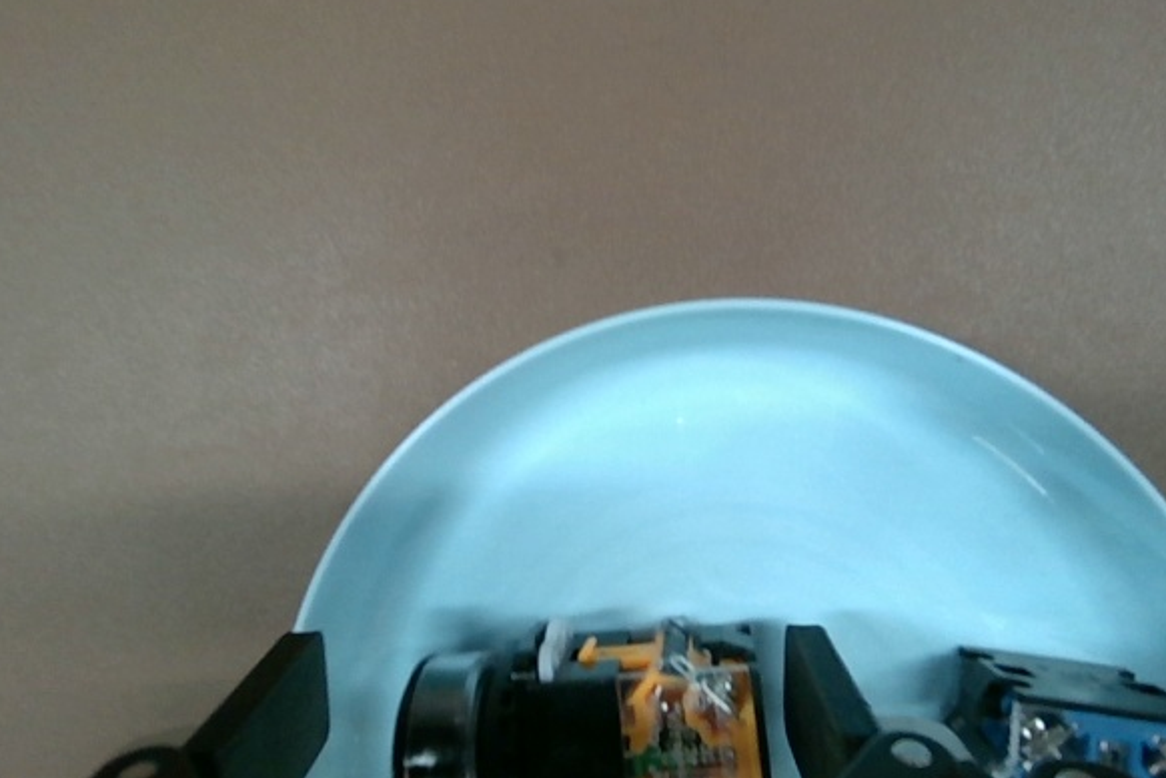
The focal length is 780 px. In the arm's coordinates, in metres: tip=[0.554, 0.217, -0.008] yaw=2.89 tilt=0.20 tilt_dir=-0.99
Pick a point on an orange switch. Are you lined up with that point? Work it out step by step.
Orange switch: pixel (610, 744)
Spot straight below the gripper: (560, 645)
Gap right in the picture ≈ 0.015 m
Gap up in the picture ≈ -0.009 m
Picture right, in the arm's axes = (cos(yaw), sin(yaw)) = (cos(2.89), sin(2.89)) = (-0.969, 0.249)
Picture up, in the arm's axes = (-sin(yaw), cos(yaw)) = (-0.249, -0.969)
Move = gap right · picture right + gap up · picture up = 0.015 · (-0.969, 0.249) + (-0.009) · (-0.249, -0.969) = (-0.012, 0.012) m
Goal = tip + move = (0.554, 0.217) + (-0.012, 0.012) = (0.542, 0.229) m
Length of the move = √((-0.012)² + 0.012²) = 0.017 m
Lined up (within 0.02 m)? 0.017 < 0.02, so yes
